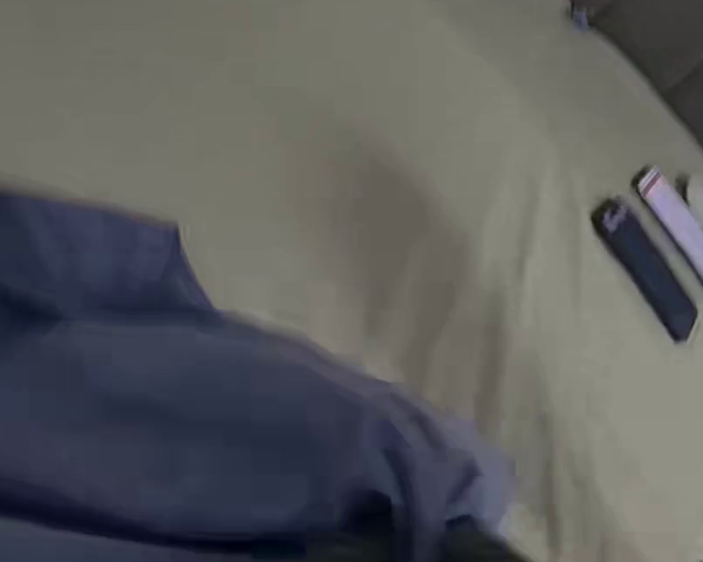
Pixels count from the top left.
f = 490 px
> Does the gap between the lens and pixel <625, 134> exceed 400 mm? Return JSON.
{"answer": true}
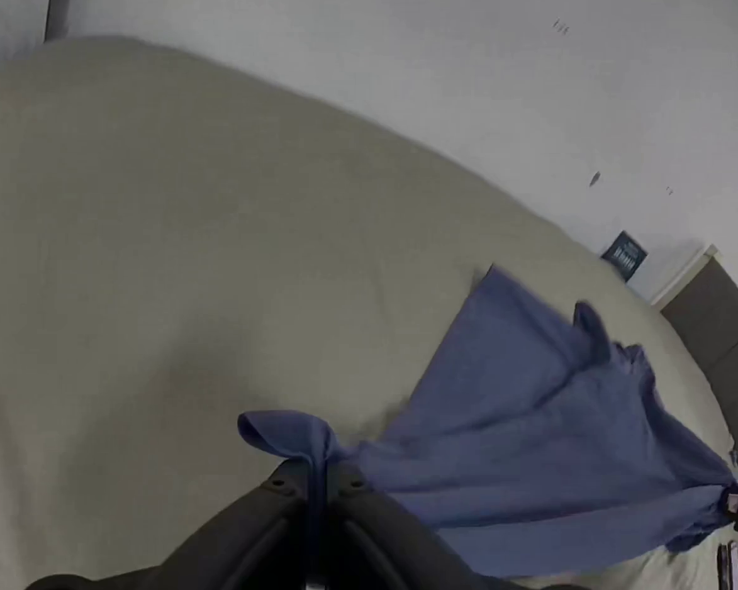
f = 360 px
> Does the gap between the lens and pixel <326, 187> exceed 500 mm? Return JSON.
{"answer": false}
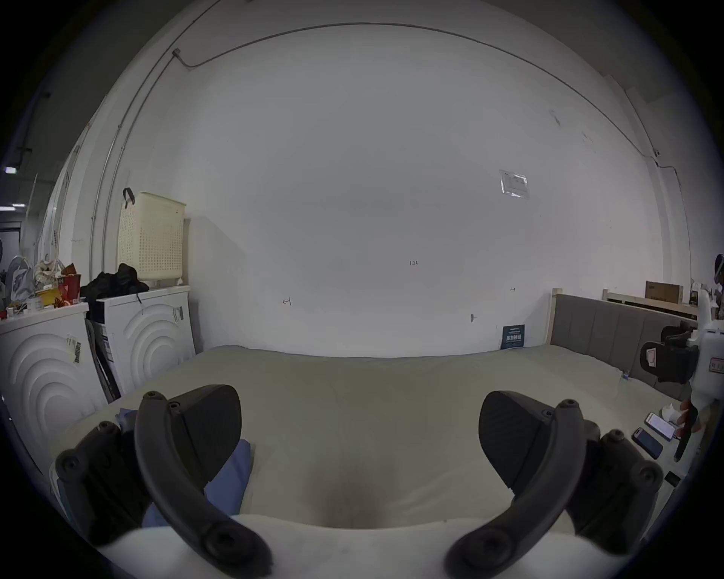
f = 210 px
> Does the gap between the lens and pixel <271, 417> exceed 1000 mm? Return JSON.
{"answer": false}
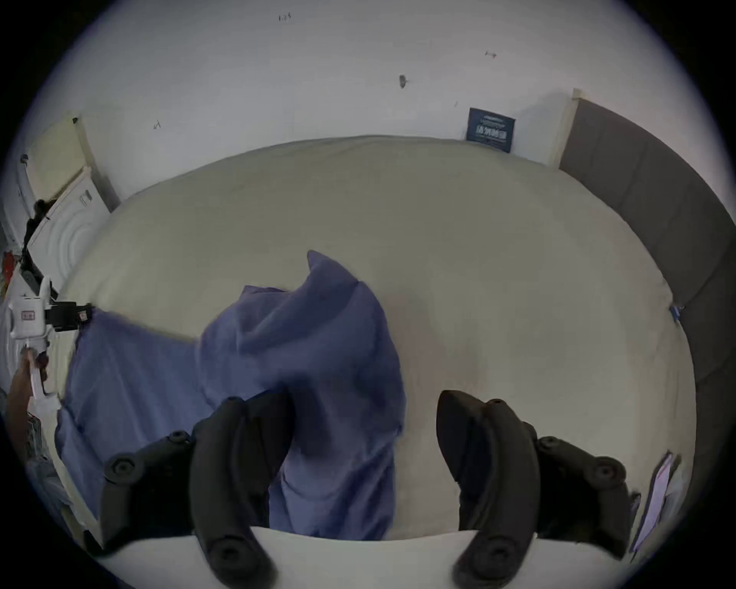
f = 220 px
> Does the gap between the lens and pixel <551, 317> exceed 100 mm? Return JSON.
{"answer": true}
